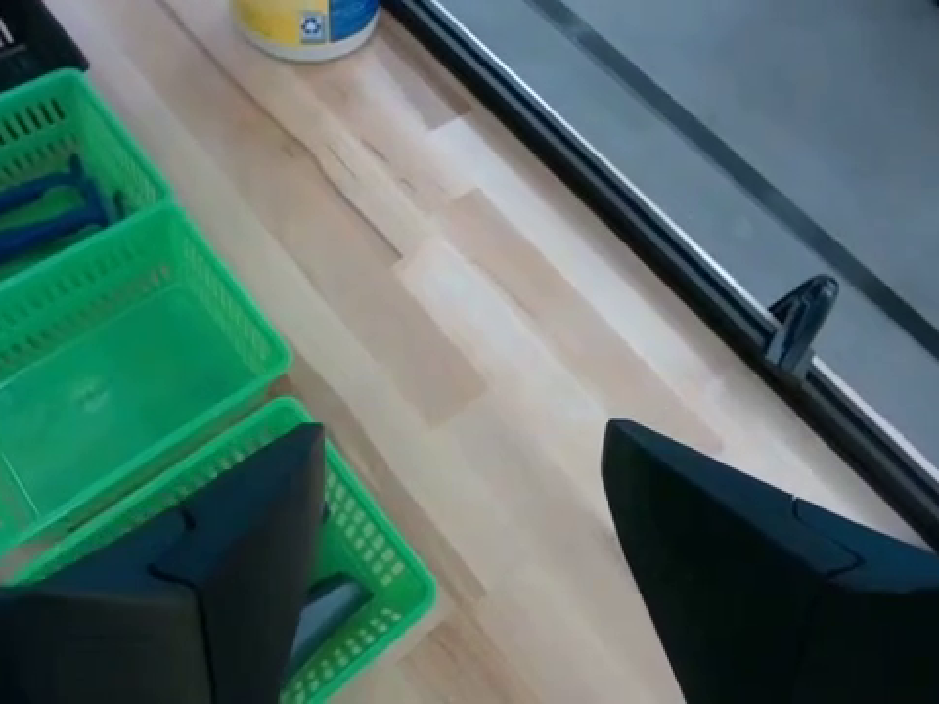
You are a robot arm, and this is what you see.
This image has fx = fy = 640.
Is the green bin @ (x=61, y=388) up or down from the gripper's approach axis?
down

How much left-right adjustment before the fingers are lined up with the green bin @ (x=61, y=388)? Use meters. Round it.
left by 0.20 meters

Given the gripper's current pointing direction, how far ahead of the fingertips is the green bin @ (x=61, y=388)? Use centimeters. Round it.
21 centimeters

